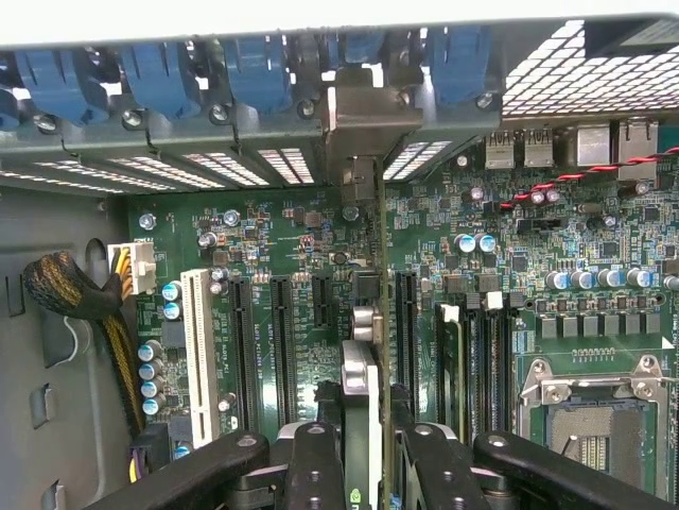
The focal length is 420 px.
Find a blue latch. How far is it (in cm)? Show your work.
Location: (256, 74)
Opposite edges: (229, 79), (285, 69)
Apparent size = √((285 - 229)² + (79 - 69)²) = 57 px
True size ≈ 1.2 cm
Distance from the camera = focal length · true size / apparent size = 420 · 1.2 / 57 = 8.8 cm
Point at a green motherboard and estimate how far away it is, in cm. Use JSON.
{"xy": [277, 244], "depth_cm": 20.7}
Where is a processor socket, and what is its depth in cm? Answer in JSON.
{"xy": [594, 426], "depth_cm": 21.3}
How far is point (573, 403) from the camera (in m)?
0.212
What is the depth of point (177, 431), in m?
0.211
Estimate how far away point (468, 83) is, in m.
0.087
